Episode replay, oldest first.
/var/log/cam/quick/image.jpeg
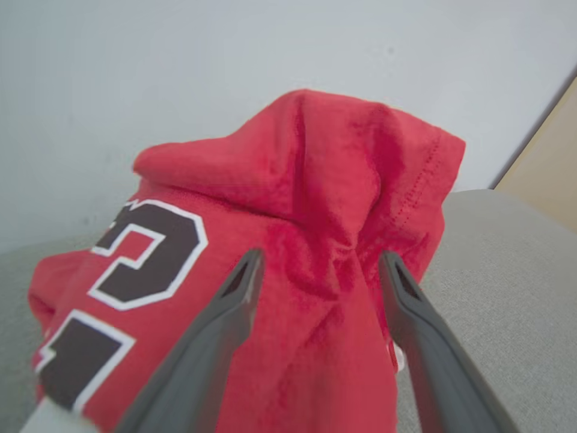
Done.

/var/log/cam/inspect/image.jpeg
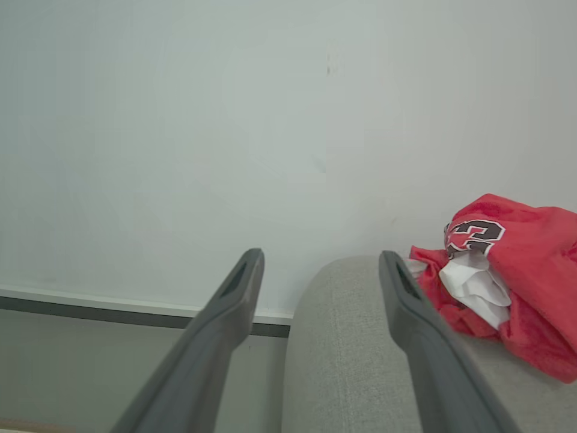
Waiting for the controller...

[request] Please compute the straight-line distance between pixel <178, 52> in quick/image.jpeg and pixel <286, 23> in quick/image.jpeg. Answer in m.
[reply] Roughly 0.122 meters.
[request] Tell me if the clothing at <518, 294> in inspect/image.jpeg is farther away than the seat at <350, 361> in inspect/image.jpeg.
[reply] No.
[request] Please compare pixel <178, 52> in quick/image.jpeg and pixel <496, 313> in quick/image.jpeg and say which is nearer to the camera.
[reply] Pixel <496, 313> in quick/image.jpeg.
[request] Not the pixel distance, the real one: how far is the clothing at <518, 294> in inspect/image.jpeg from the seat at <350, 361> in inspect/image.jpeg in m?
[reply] Roughly 0.171 meters.
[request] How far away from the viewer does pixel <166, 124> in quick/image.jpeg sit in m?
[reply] Roughly 0.359 meters.
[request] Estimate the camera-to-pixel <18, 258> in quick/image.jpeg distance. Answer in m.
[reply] Roughly 0.219 meters.
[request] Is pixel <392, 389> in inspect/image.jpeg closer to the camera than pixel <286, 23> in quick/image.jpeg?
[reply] Yes.
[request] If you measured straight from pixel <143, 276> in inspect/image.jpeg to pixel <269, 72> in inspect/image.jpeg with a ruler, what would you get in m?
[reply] Roughly 0.493 meters.
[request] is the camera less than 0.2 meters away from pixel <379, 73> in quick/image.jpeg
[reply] No.
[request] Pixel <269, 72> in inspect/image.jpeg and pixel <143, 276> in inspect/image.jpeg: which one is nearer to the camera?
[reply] Pixel <269, 72> in inspect/image.jpeg.
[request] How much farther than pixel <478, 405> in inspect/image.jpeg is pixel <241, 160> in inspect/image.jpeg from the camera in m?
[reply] Roughly 0.504 meters.
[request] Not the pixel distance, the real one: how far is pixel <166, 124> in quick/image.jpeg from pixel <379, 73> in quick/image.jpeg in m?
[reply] Roughly 0.302 meters.
